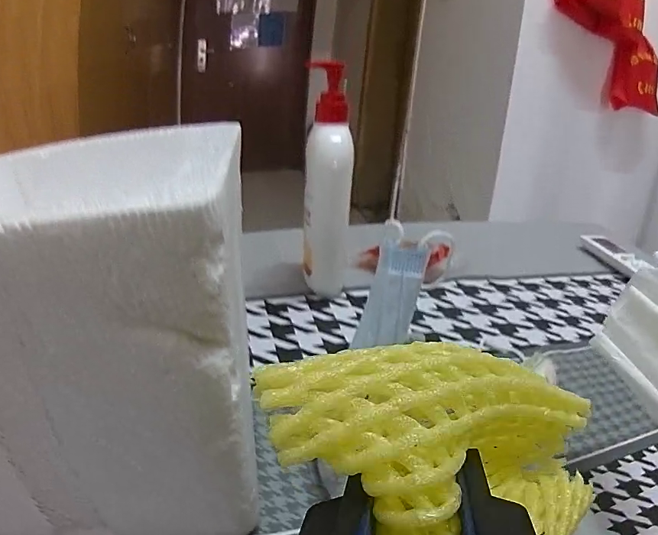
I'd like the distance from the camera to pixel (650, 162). Roughly 149.5 cm.
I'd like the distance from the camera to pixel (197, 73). Roughly 344.4 cm.
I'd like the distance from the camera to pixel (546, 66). Roughly 127.6 cm.
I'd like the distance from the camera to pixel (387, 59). Roughly 261.5 cm.
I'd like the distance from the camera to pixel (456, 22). Roughly 160.7 cm.
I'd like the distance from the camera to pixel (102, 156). Roughly 26.0 cm.
